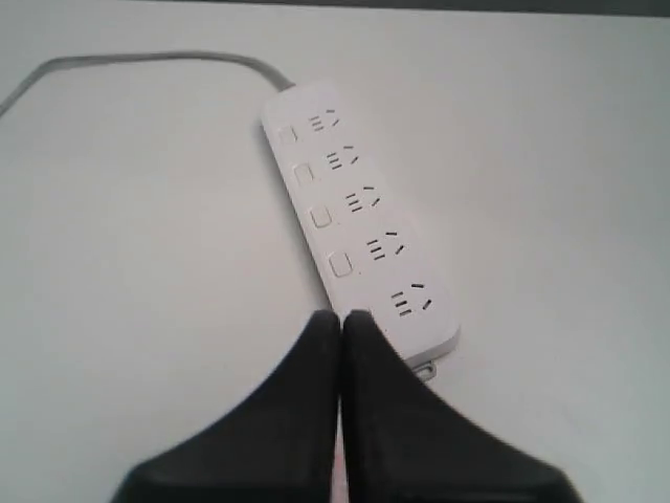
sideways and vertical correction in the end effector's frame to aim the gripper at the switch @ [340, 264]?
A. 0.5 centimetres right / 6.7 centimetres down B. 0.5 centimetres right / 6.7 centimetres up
A. 0.5 centimetres right / 6.7 centimetres down

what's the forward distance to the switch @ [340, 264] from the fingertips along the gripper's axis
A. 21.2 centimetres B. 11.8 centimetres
A. 21.2 centimetres

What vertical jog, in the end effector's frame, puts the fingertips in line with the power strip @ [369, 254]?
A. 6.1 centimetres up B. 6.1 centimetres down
B. 6.1 centimetres down

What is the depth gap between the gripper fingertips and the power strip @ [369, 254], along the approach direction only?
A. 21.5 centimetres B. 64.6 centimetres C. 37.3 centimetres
A. 21.5 centimetres

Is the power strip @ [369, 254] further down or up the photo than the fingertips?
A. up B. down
A. up

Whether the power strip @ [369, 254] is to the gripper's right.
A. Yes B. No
A. Yes

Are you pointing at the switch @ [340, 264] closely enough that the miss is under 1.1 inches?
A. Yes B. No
B. No

